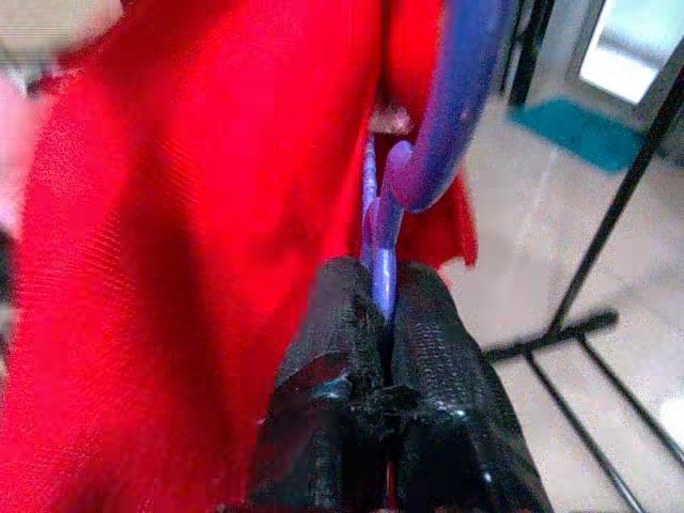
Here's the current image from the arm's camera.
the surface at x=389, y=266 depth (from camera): 8.1 cm
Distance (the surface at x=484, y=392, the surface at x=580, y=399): 98.1 cm
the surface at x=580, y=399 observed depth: 87.1 cm
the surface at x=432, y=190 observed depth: 6.0 cm
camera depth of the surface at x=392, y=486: 6.2 cm
